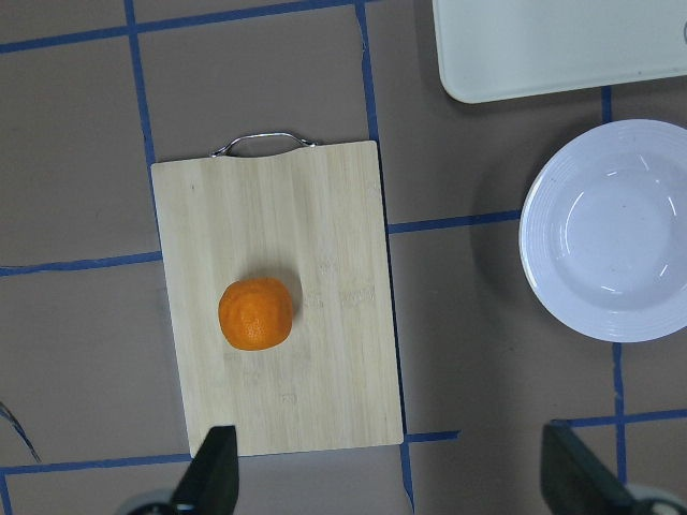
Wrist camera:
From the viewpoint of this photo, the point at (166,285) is 21.6 inches away.
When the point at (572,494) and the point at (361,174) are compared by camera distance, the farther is the point at (361,174).
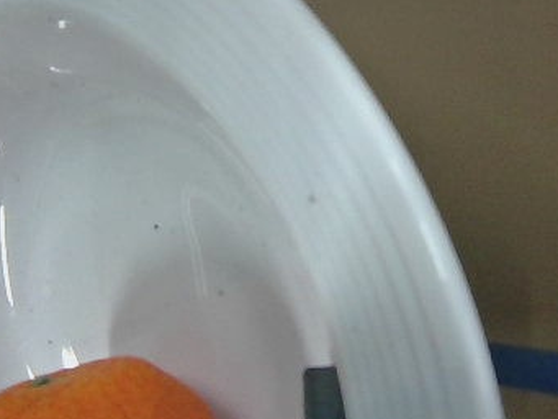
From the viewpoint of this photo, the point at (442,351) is 4.7 inches away.
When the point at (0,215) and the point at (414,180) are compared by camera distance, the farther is the point at (0,215).
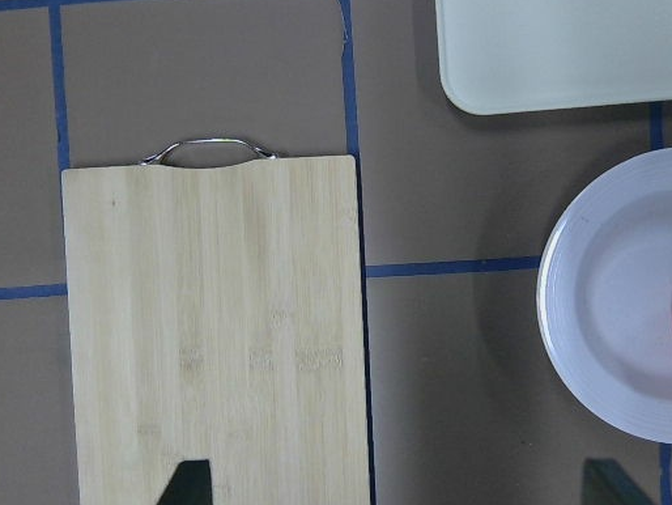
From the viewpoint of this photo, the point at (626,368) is 18.4 inches away.
